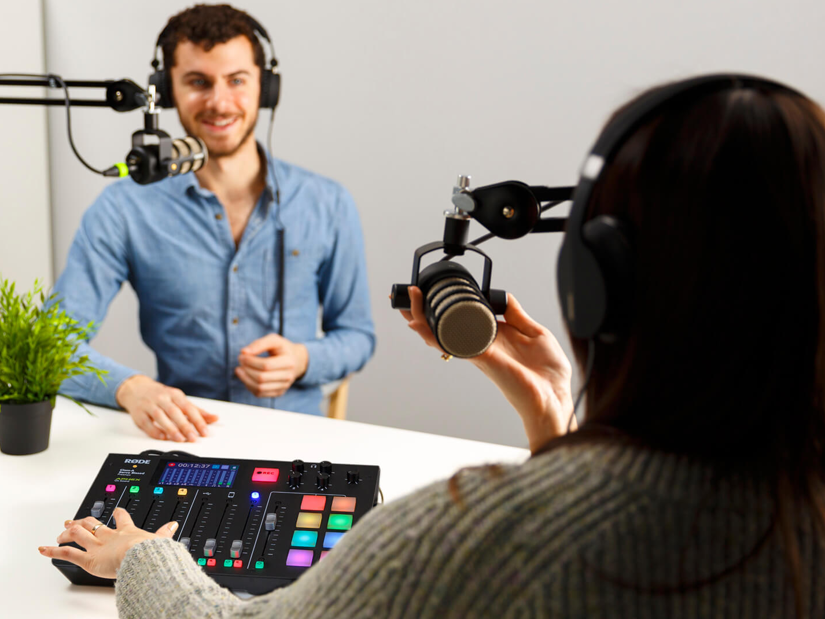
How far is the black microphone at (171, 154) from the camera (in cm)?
130.2
